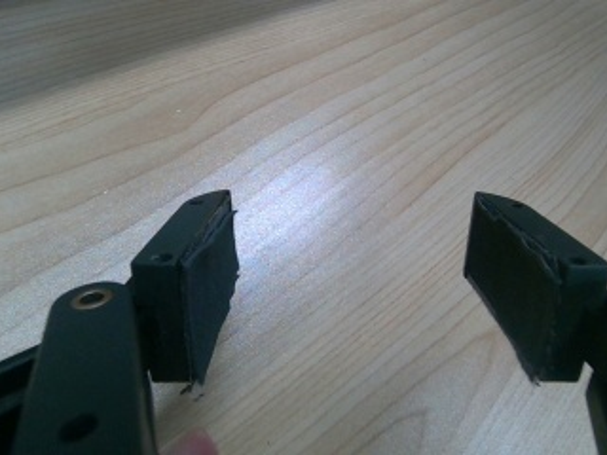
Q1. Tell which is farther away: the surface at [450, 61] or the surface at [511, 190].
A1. The surface at [450, 61] is the farther one.

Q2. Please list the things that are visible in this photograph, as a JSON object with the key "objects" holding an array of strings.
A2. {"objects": ["gripper jaws", "wood-grain surface"]}

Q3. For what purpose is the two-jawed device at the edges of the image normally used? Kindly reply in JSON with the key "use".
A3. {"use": "grasping and holding objects"}

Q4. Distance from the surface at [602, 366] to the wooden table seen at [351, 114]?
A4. Roughly 128 mm in a straight line.

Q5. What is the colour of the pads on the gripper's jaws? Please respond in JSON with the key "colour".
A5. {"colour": "black"}

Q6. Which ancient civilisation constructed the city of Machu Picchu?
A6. The Inca civilisation

